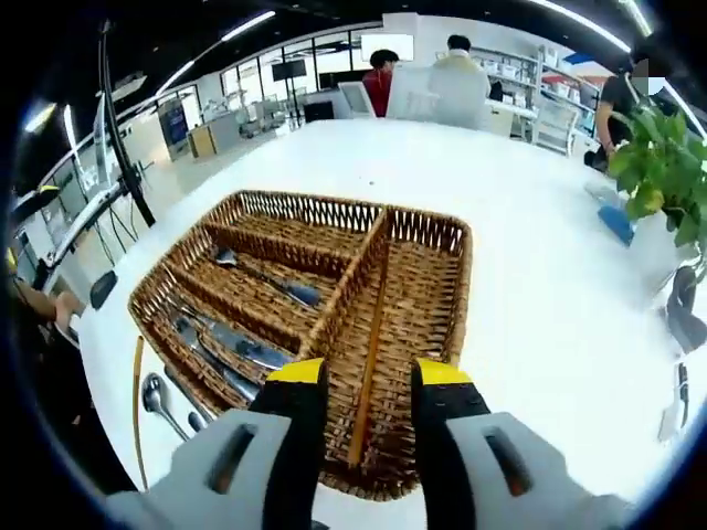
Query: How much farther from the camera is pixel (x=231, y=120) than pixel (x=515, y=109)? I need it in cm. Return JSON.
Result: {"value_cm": 182.2}
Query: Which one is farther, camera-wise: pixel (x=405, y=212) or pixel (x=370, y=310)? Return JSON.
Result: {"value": "pixel (x=405, y=212)"}
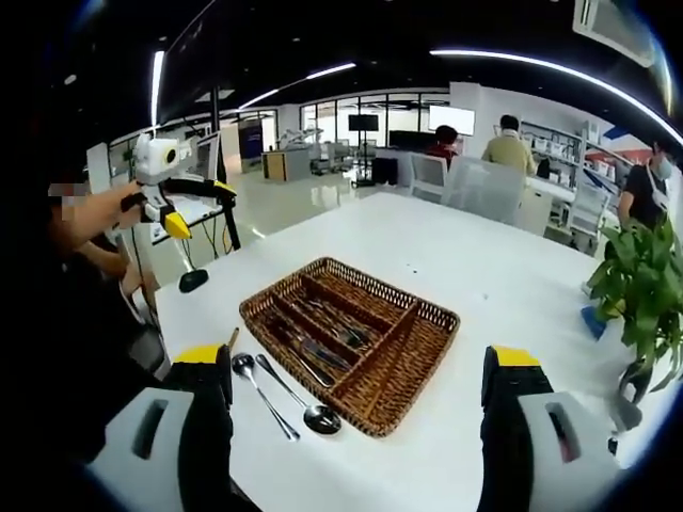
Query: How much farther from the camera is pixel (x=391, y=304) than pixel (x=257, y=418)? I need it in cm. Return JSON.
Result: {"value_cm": 22.3}
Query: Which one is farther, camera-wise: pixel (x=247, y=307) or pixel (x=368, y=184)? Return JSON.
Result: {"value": "pixel (x=368, y=184)"}
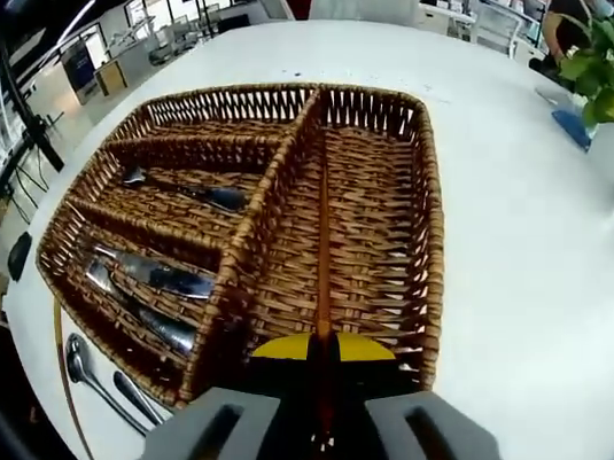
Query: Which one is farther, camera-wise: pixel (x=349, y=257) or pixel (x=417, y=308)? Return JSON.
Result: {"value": "pixel (x=349, y=257)"}
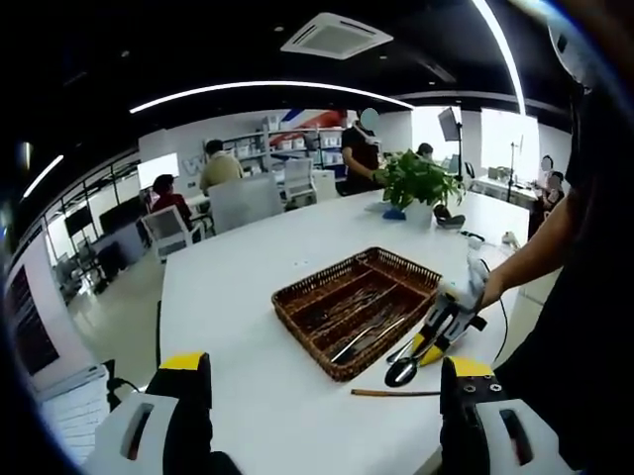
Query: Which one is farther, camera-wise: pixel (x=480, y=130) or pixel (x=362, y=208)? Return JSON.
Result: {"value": "pixel (x=480, y=130)"}
